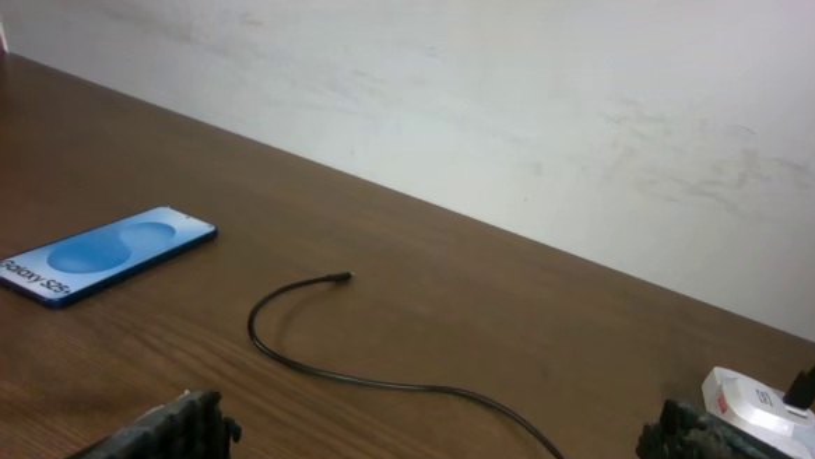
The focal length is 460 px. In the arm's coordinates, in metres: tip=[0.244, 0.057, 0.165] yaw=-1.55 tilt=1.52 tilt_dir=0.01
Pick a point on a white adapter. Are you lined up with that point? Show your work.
White adapter: pixel (744, 400)
Where the gripper would land, going straight down: below the image
Error right in the image: about 0.253 m
Error up in the image: about 0.175 m
Image right, in the arm's axes = (cos(yaw), sin(yaw)) = (cos(-1.55), sin(-1.55)) = (0.021, -1.000)
Image up, in the arm's axes = (-sin(yaw), cos(yaw)) = (1.000, 0.021)
Move = error right * image right + error up * image up = 0.253 * (0.021, -1.000) + 0.175 * (1.000, 0.021) = (0.180, -0.249) m
Goal = tip + move = (0.244, 0.057) + (0.180, -0.249) = (0.424, -0.192) m
Distance to move = sqrt(0.180^2 + (-0.249)^2) = 0.307 m
Lined up (within 0.02 m)? 0.307 >= 0.02, so no
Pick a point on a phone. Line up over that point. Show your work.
Phone: pixel (66, 270)
Where the gripper would land, going straight down: below the image
Error right in the image: about -0.268 m
Error up in the image: about 0.238 m
Image right, in the arm's axes = (cos(yaw), sin(yaw)) = (cos(-1.55), sin(-1.55)) = (0.021, -1.000)
Image up, in the arm's axes = (-sin(yaw), cos(yaw)) = (1.000, 0.021)
Move = error right * image right + error up * image up = -0.268 * (0.021, -1.000) + 0.238 * (1.000, 0.021) = (0.232, 0.273) m
Goal = tip + move = (0.244, 0.057) + (0.232, 0.273) = (0.476, 0.330) m
Distance to move = sqrt(0.232^2 + 0.273^2) = 0.358 m
Lined up before moving (within 0.02 m)? 0.358 >= 0.02, so no
